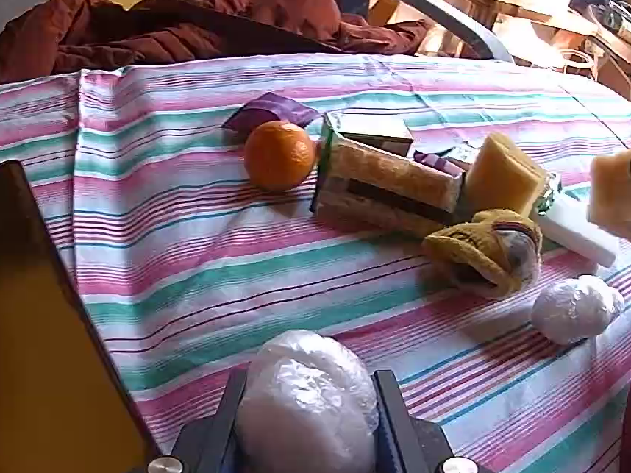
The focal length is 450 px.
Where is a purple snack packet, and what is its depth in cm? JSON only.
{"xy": [269, 105], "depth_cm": 34.7}
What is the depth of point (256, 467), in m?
0.088
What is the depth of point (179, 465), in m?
0.074
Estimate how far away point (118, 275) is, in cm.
26.1
